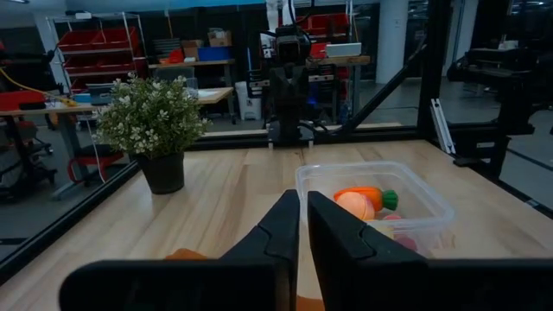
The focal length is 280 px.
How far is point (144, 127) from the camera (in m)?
0.46
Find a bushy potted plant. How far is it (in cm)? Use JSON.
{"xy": [152, 124], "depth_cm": 45.8}
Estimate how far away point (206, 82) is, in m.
4.89
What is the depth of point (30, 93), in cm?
249.3
